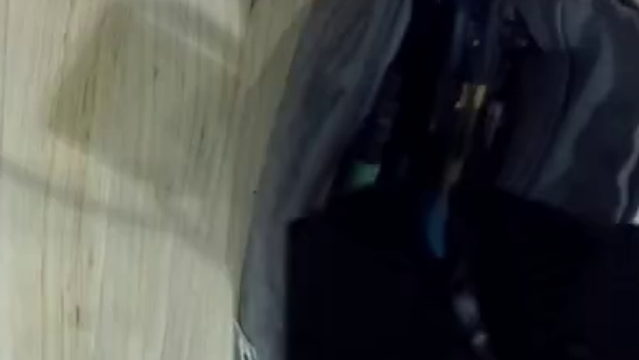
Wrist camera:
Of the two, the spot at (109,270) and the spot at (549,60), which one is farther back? spot at (109,270)
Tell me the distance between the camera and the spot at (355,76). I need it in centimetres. 19.4
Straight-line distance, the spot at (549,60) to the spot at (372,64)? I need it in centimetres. 7.5
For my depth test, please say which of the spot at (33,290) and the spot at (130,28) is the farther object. spot at (33,290)
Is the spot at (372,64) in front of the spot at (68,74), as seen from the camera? yes
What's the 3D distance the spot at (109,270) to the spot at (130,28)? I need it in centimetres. 10.9
